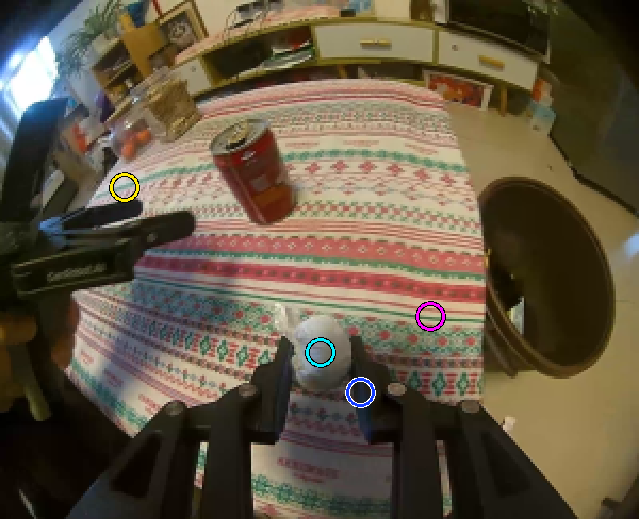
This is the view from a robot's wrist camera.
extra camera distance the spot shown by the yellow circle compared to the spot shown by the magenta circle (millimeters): 162
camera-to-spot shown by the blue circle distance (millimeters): 80
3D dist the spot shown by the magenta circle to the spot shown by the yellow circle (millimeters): 512
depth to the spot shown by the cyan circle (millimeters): 94
